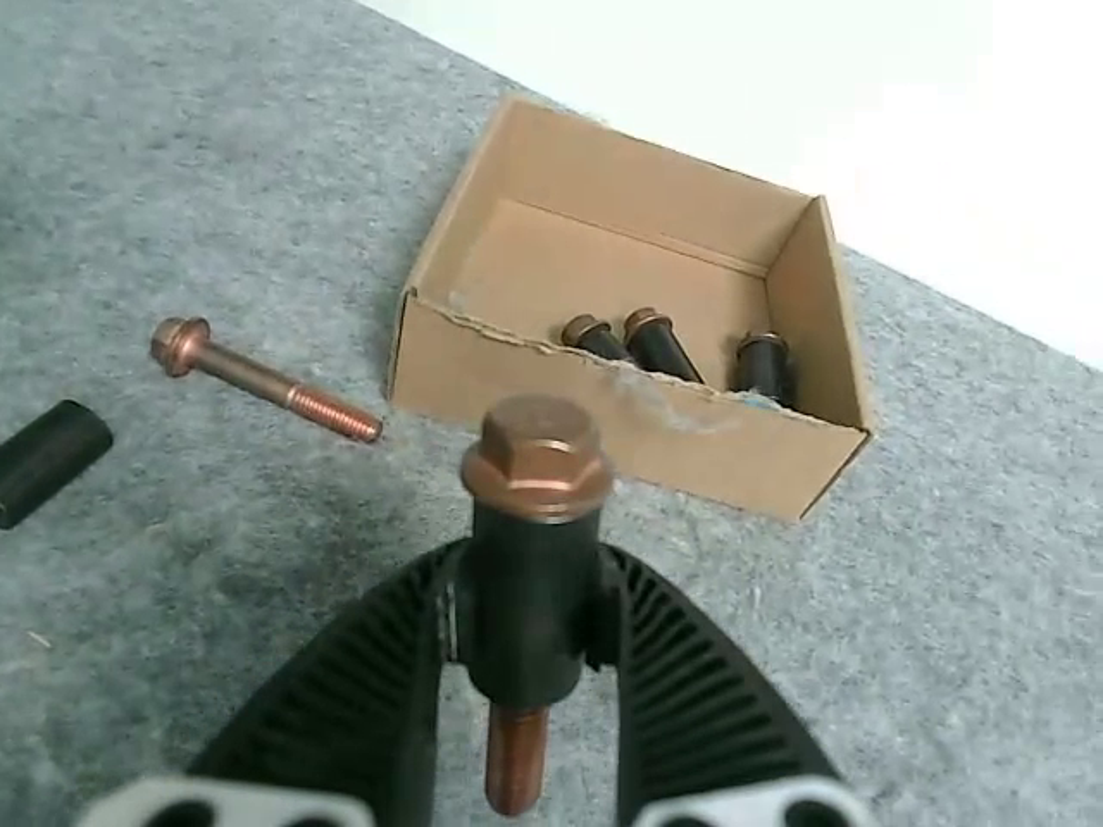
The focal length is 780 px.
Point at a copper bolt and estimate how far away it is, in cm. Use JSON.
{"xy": [181, 345], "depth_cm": 24.1}
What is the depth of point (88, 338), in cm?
24.7
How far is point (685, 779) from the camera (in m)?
0.081
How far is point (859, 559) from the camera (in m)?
0.272
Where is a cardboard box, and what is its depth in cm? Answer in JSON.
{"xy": [569, 219], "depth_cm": 37.1}
